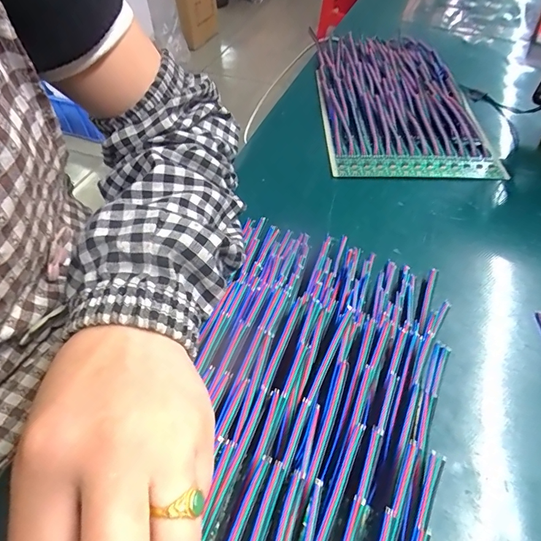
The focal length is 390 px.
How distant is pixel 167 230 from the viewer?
0.206m

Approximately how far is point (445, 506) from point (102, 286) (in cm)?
21.2

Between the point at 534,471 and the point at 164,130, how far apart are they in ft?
1.009

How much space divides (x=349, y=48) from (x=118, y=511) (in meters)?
0.532

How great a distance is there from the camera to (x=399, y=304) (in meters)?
0.261

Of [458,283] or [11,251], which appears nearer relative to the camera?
[11,251]

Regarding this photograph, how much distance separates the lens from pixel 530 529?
0.195m

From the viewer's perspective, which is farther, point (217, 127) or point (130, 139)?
point (217, 127)

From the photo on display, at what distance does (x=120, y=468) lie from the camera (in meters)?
0.126

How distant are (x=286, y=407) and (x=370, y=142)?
28.8 cm

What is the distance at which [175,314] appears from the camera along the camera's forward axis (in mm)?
194

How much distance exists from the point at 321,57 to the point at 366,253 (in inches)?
12.06

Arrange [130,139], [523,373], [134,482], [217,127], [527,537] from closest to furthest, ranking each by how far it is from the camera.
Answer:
[134,482] < [527,537] < [523,373] < [130,139] < [217,127]

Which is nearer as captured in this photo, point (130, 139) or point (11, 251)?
point (11, 251)

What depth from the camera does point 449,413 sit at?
0.233 metres

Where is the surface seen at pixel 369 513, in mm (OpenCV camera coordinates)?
(46, 113, 179)

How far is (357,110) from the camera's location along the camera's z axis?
0.419m

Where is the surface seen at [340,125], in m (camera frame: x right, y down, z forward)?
(0.071, -0.149, 0.402)

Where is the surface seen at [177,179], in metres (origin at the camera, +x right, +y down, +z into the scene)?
(-0.061, -0.060, 0.257)

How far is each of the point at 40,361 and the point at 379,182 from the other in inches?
12.15

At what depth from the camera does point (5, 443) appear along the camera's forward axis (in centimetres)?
24.4

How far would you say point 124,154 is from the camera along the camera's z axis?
0.283 meters

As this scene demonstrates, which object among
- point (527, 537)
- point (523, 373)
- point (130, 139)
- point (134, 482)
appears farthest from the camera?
point (130, 139)
